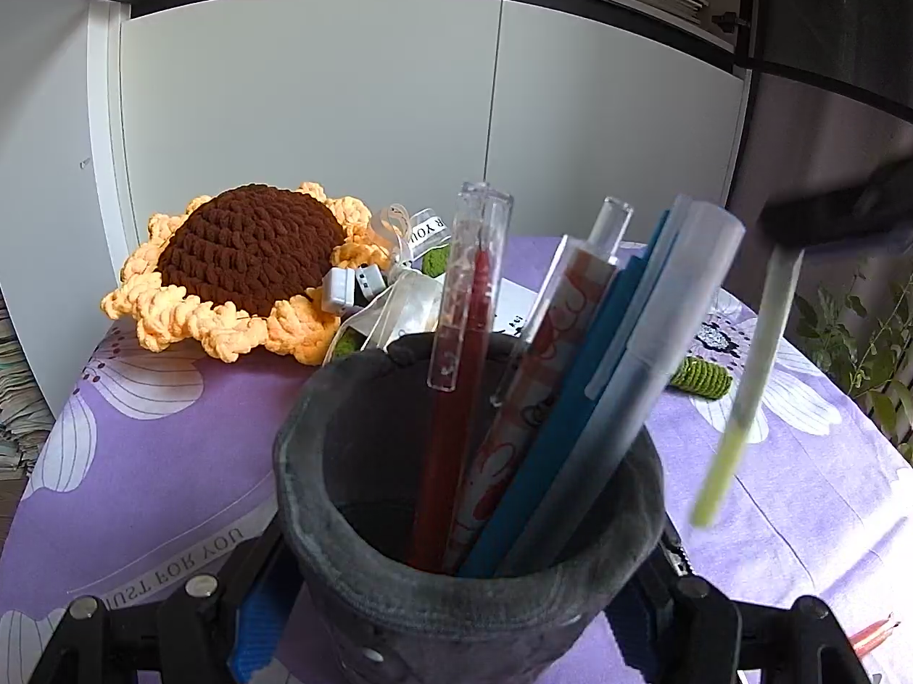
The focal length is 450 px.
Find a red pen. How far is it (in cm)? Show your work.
Location: (469, 254)
Endpoints: (429, 373), (481, 381)
Apparent size = √((481 - 429)² + (381 - 373)²) = 53 px
Physical size ≈ 1.1 cm
Depth = focal length × physical size / apparent size = 450 × 1.1 / 53 = 9.3 cm
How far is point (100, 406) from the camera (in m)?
0.202
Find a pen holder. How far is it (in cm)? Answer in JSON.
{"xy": [441, 653], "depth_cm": 5.5}
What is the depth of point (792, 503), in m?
0.185
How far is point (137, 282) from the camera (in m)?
0.217
